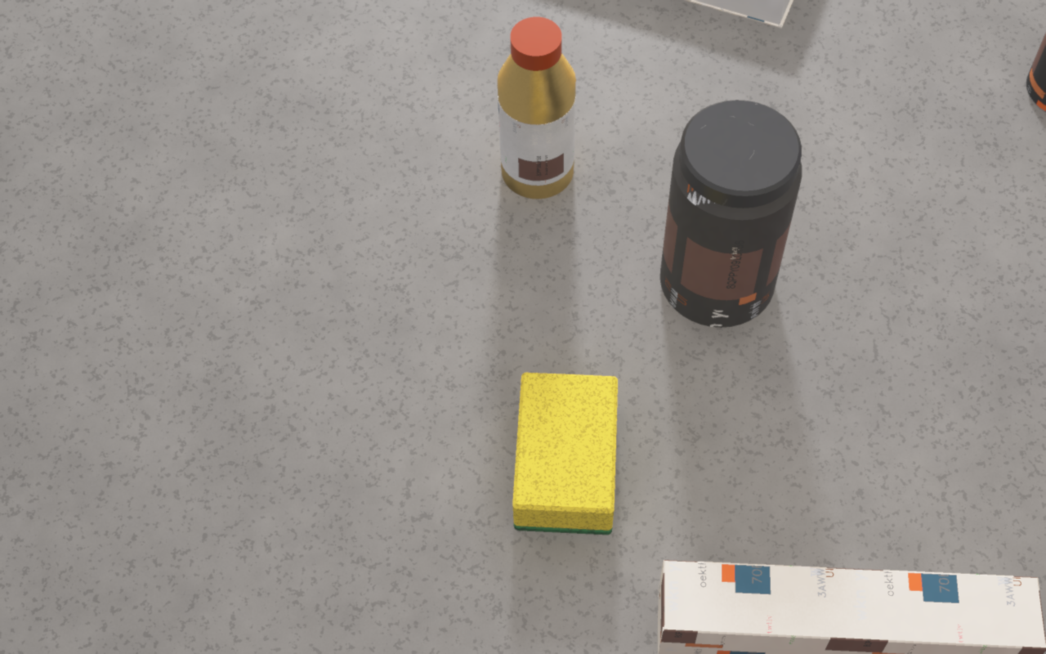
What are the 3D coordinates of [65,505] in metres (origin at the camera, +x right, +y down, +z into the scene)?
(-0.262, 0.102, 0.850)

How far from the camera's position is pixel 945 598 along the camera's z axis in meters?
0.77

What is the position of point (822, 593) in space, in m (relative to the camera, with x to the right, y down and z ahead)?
(0.155, 0.138, 0.769)

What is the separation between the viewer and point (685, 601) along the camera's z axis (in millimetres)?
768

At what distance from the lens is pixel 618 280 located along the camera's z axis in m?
0.92

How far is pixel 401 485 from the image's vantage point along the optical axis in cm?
85.3

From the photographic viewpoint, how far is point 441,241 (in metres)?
0.94

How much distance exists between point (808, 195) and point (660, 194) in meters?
0.10

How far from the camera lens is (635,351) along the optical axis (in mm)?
896

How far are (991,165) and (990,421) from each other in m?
0.19

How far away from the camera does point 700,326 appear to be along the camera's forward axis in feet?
2.97

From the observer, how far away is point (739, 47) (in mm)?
1018

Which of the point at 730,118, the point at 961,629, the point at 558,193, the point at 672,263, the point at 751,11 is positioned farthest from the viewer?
the point at 751,11

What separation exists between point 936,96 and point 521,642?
1.534ft

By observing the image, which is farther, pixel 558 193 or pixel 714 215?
pixel 558 193

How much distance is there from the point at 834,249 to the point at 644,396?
0.530 ft

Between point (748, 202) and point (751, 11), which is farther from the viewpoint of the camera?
point (751, 11)
